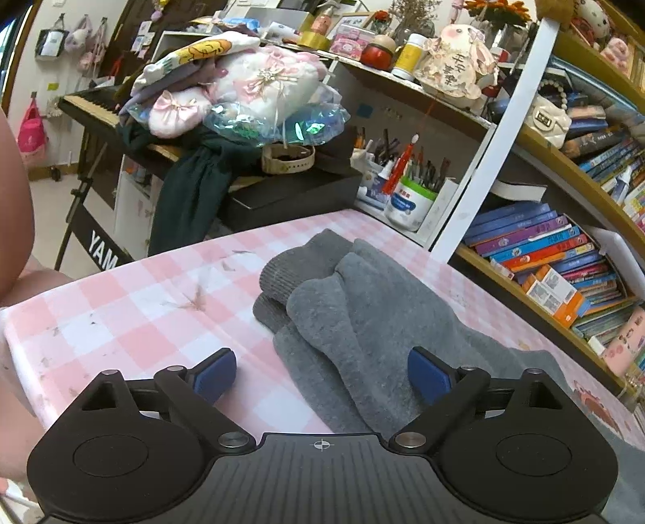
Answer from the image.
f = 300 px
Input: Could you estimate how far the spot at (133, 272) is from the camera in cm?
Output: 17.4
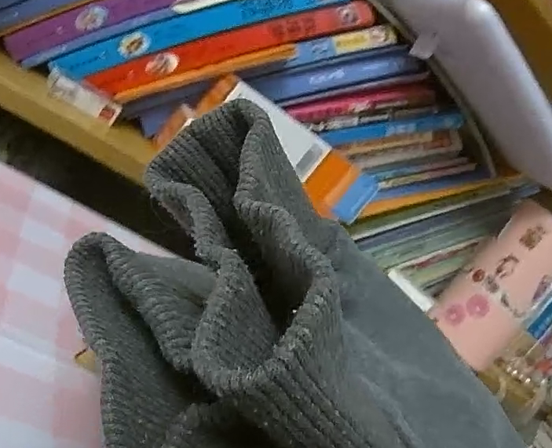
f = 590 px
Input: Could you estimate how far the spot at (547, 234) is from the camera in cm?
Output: 49.1
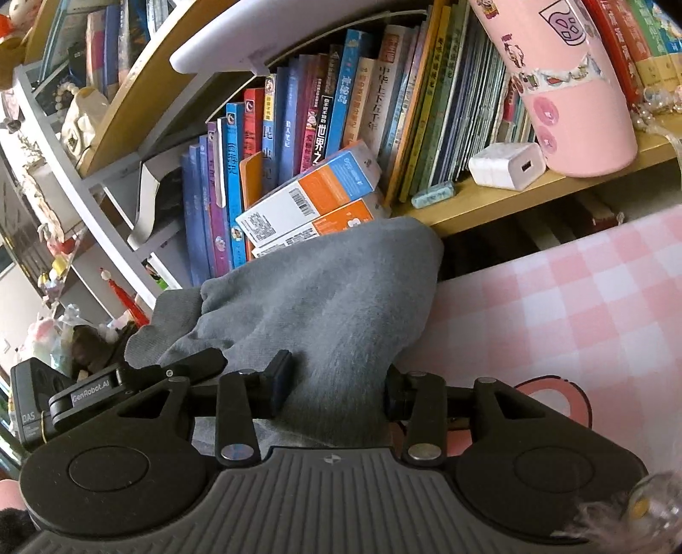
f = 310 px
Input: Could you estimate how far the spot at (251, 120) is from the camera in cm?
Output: 30.3
